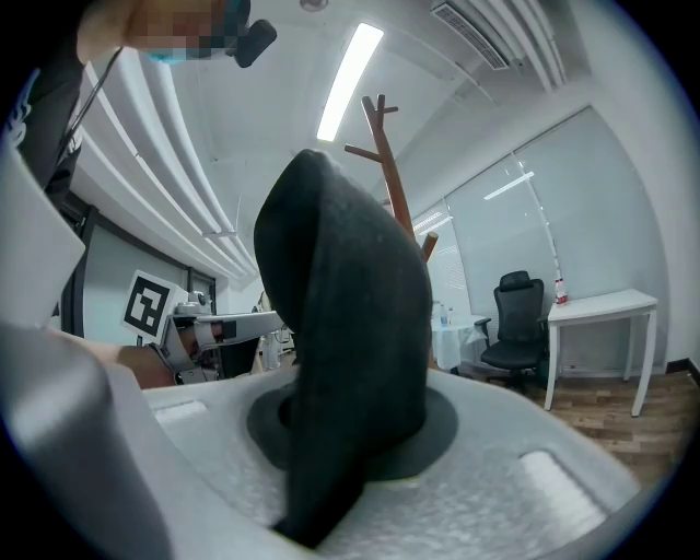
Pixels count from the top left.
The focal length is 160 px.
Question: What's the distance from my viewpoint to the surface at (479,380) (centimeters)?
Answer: The surface at (479,380) sits 143 centimeters from the camera.

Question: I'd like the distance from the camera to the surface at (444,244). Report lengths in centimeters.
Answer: From where the picture was taken, the surface at (444,244) is about 222 centimeters away.

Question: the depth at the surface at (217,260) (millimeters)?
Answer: The surface at (217,260) appears at a camera distance of 2363 millimeters.

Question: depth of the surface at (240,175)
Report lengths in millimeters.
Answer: Looking through the camera, the surface at (240,175) is about 2260 millimeters away.

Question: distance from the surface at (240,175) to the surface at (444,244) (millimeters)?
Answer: The direct distance between the surface at (240,175) and the surface at (444,244) works out to 3501 millimeters.

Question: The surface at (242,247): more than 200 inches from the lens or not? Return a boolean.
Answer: false

